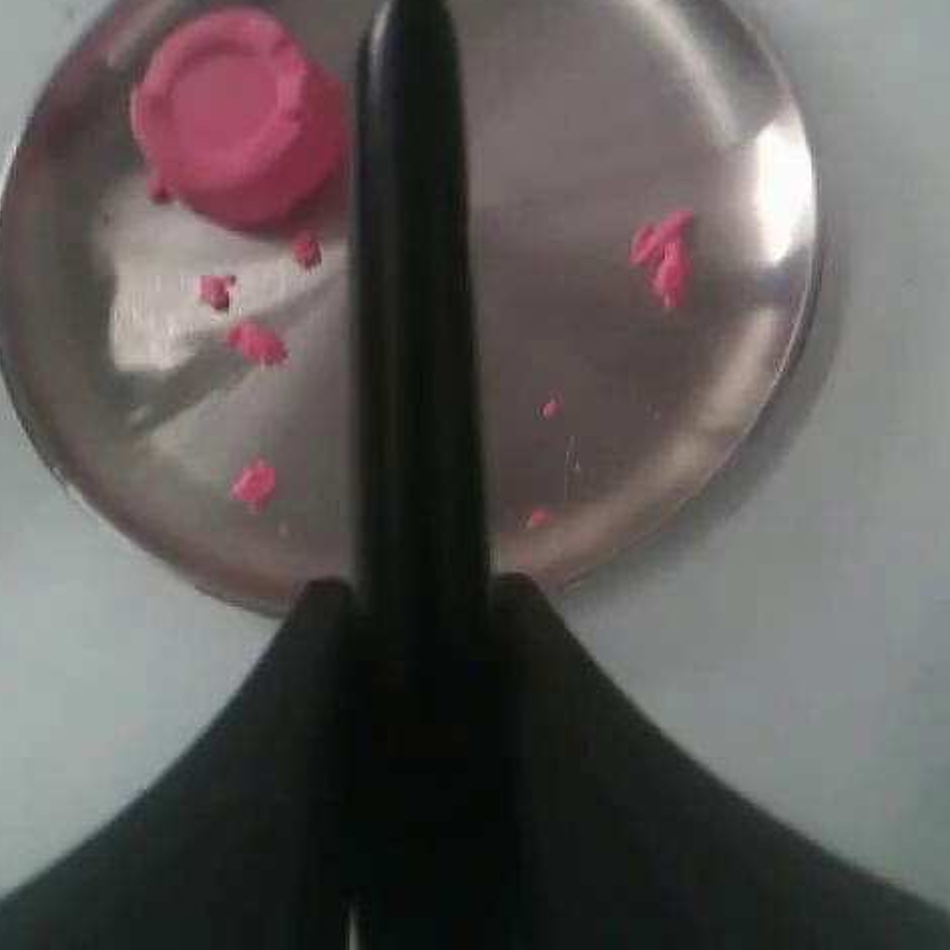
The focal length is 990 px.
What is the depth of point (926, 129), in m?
0.325
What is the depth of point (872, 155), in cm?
32.4
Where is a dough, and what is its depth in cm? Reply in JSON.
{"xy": [238, 121], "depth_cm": 31.7}
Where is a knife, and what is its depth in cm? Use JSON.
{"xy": [410, 386], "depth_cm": 10.7}
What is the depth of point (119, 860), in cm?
6.7
